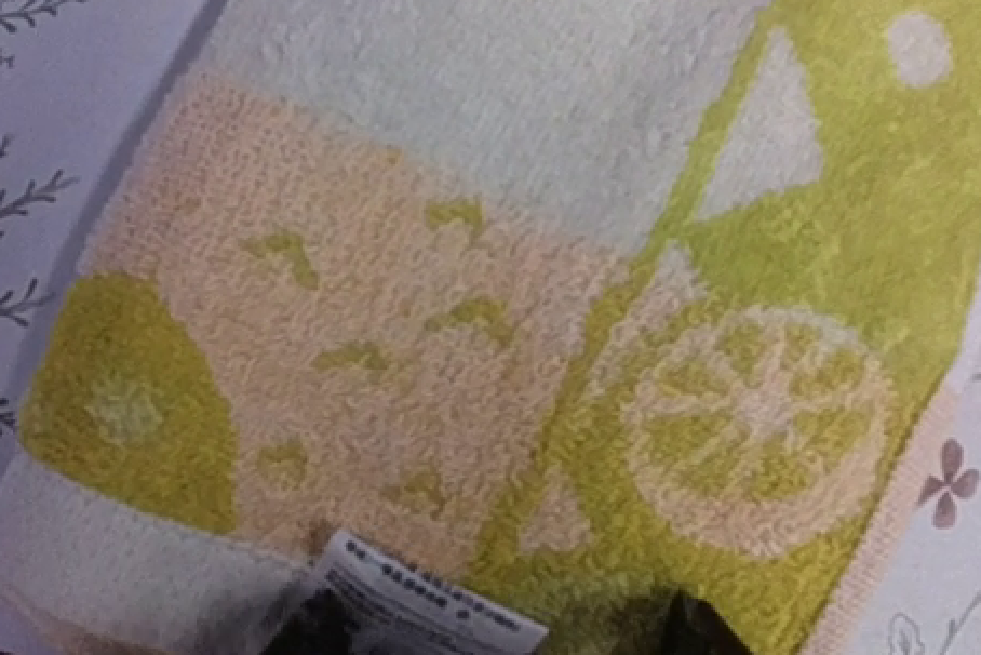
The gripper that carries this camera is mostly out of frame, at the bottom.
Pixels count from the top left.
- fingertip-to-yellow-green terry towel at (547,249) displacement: 0.005 metres to the right; 0.048 metres up; 0.023 metres forward
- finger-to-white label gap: 0.011 metres
